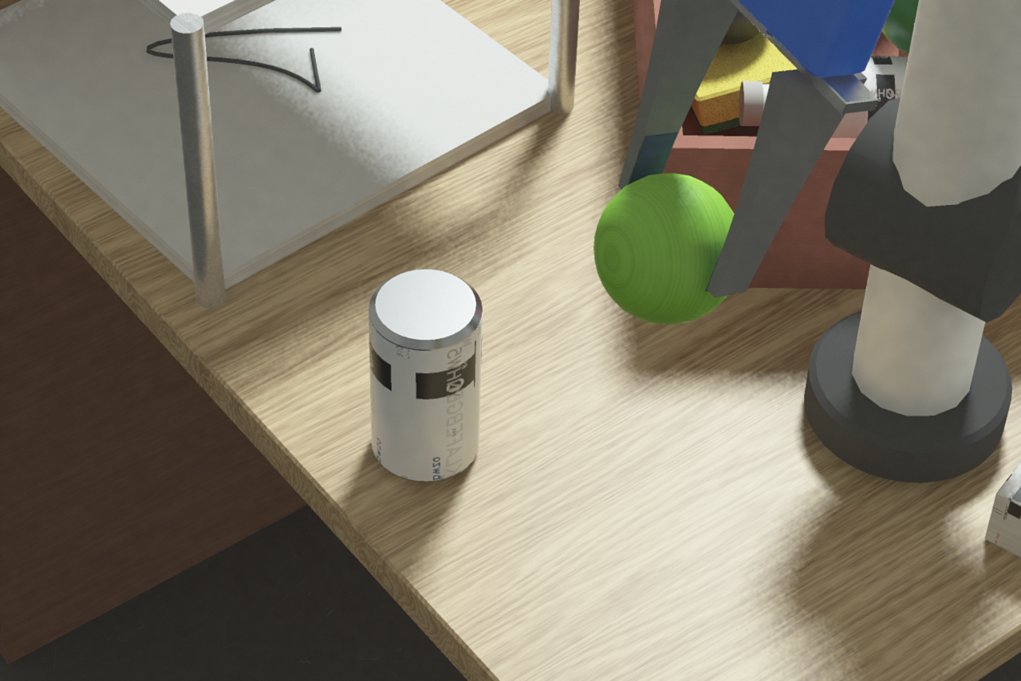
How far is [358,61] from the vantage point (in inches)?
68.11

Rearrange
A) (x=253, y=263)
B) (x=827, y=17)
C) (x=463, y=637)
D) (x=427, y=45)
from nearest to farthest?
(x=827, y=17), (x=463, y=637), (x=253, y=263), (x=427, y=45)

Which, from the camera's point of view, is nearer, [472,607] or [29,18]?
[472,607]

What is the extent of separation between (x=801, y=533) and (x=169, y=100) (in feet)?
1.818

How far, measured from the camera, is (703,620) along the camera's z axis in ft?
4.603

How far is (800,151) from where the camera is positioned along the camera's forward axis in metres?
1.021

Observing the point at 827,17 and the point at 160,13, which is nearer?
the point at 827,17

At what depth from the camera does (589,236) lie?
162.9cm

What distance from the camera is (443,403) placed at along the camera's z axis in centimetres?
142.0

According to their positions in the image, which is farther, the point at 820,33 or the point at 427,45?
the point at 427,45

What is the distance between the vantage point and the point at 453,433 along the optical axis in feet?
4.733

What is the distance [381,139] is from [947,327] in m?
0.444

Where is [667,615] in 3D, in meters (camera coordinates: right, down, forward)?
(0.090, 0.159, 1.405)

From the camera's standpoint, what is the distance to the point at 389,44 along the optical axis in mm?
1744

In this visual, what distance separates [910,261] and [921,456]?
5.64 inches

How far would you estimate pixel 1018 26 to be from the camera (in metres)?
1.266

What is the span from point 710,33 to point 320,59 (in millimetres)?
703

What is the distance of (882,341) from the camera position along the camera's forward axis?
144.5 cm

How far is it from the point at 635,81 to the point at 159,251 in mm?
371

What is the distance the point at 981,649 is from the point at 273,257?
1.726 ft

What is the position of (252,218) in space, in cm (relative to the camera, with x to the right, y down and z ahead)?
(-17.1, -8.0, 161.1)

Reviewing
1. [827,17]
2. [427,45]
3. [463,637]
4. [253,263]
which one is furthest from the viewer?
[427,45]

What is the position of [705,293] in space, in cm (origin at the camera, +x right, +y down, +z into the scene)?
(8.6, -2.1, 107.3)
